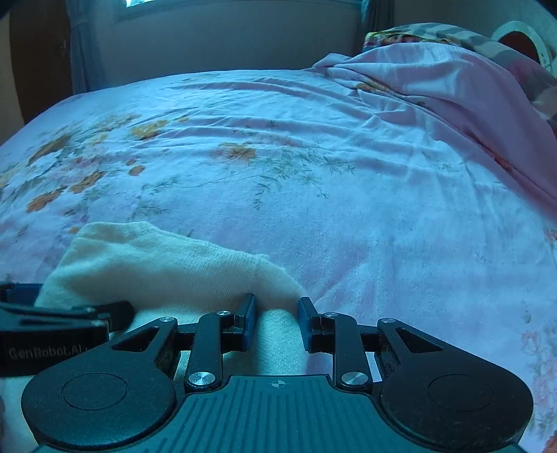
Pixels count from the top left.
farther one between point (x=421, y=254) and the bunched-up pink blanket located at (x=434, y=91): bunched-up pink blanket located at (x=434, y=91)
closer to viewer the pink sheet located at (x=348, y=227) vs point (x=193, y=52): pink sheet located at (x=348, y=227)
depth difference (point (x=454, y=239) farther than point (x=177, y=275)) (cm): 6.9
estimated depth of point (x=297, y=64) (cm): 133.1
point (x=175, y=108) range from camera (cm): 44.6
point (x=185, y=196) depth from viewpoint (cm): 23.4
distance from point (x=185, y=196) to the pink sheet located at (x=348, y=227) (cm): 15.0
